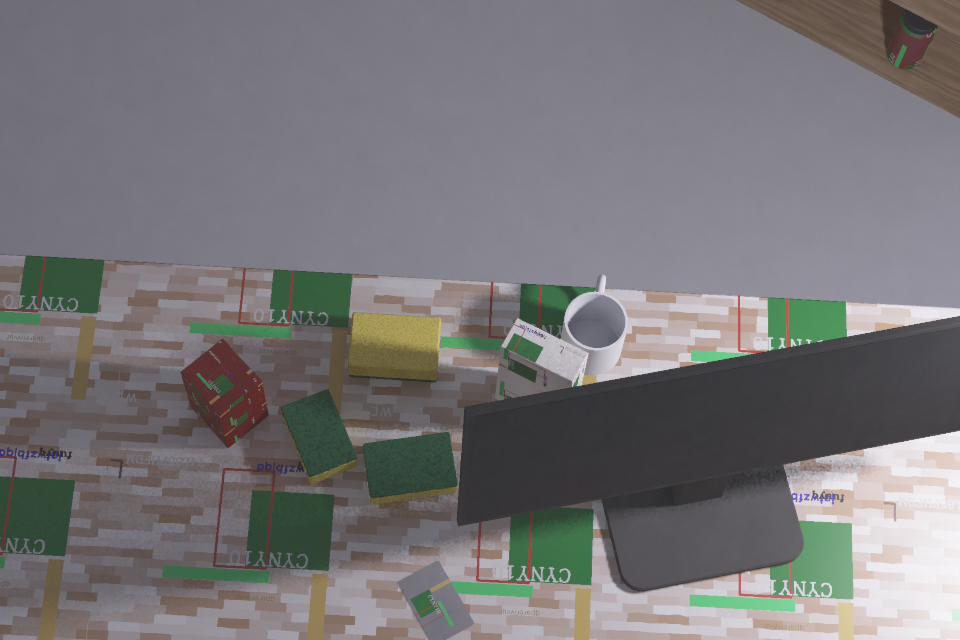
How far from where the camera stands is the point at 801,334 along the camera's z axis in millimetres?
2408

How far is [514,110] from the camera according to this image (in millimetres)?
3426

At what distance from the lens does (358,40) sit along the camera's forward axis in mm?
3470

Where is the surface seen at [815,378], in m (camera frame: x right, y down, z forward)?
(0.331, 0.058, 1.949)

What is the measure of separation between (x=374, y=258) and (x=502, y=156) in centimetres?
29.0

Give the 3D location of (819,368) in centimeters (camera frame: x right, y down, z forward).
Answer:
(33.0, 4.7, 192.3)

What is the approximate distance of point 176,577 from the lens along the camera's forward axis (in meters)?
2.268

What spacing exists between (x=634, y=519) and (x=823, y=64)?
56.20 inches

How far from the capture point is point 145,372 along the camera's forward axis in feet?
7.752

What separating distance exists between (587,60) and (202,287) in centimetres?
125.6

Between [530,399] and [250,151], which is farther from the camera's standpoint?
[250,151]

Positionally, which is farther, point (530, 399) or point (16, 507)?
point (16, 507)

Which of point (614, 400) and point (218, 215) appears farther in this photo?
point (218, 215)

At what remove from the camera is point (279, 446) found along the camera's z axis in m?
2.332

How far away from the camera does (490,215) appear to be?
3347 mm

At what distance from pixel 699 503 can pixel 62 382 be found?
768mm

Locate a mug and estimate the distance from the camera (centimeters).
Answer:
(596,328), 239.9 centimeters

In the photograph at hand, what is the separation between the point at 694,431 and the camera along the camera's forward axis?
79.78 inches

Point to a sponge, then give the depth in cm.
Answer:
(394, 347), 234.2 cm
